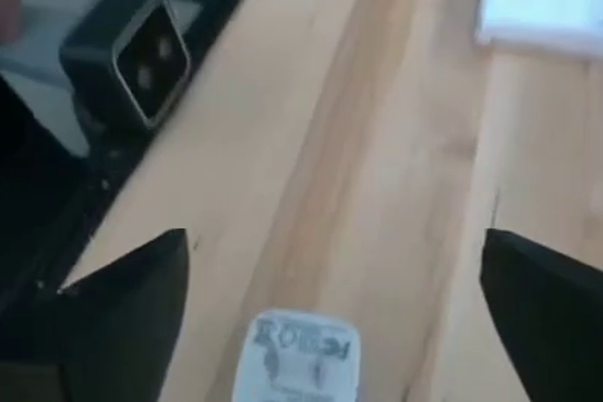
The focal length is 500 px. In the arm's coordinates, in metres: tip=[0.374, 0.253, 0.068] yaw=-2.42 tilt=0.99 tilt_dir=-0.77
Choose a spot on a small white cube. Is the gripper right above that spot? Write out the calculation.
Small white cube: pixel (294, 372)
Spot straight below the gripper: (351, 321)
Gap right in the image ≈ -0.017 m
Gap up in the image ≈ -0.015 m
Image right, in the arm's axes = (cos(yaw), sin(yaw)) = (cos(-2.42), sin(-2.42)) = (-0.751, -0.661)
Image up, in the arm's axes = (-sin(yaw), cos(yaw)) = (0.661, -0.751)
Move = gap right · image right + gap up · image up = -0.017 · (-0.751, -0.661) + (-0.015) · (0.661, -0.751) = (0.003, 0.023) m
Goal = tip + move = (0.374, 0.253) + (0.003, 0.023) = (0.377, 0.276) m
Distance to move = √(0.003² + 0.023²) = 0.023 m
Lined up (within 0.02 m)? 0.023 ≥ 0.02, so no
